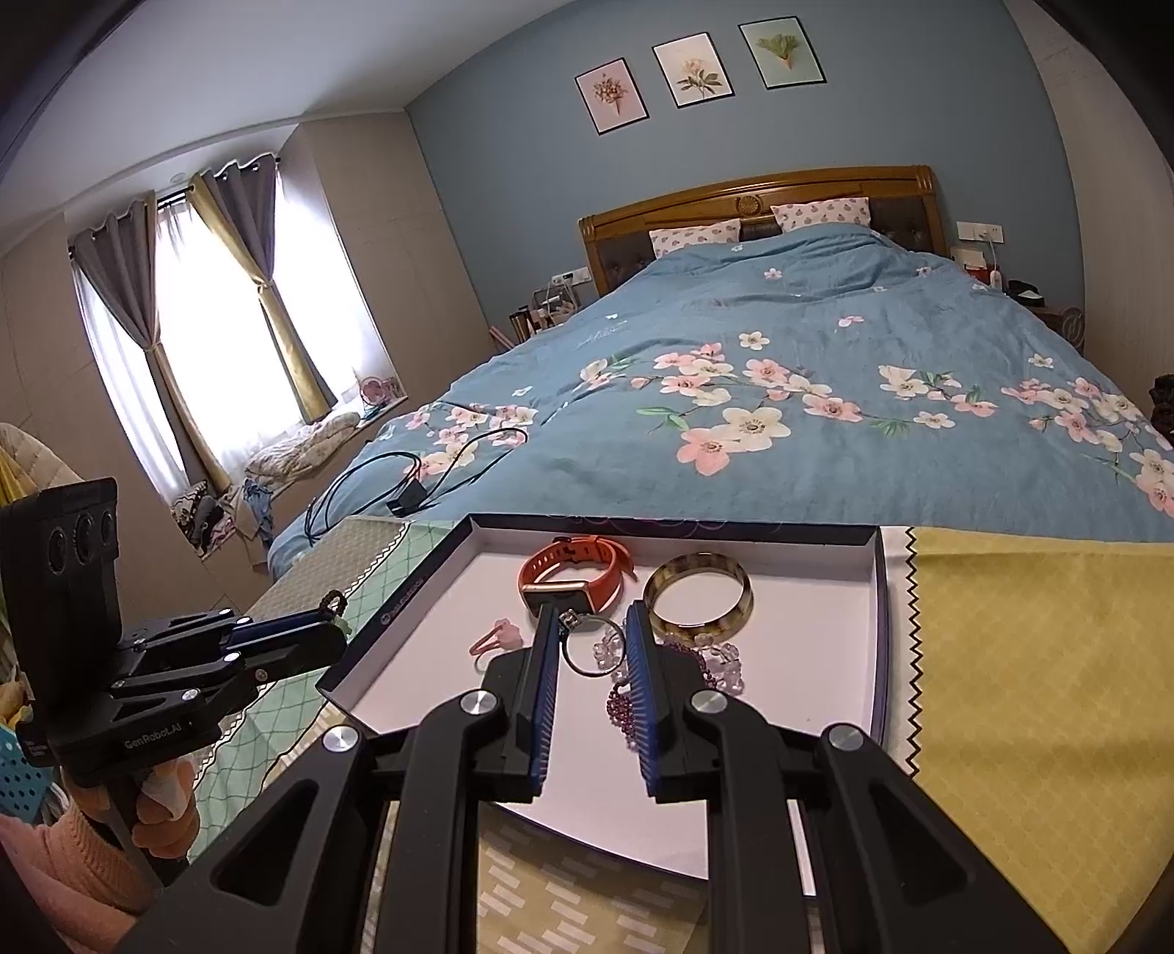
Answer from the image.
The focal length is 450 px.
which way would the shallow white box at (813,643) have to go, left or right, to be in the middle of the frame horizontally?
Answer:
left
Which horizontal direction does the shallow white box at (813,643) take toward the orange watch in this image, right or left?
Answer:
left
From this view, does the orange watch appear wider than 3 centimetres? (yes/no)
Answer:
yes
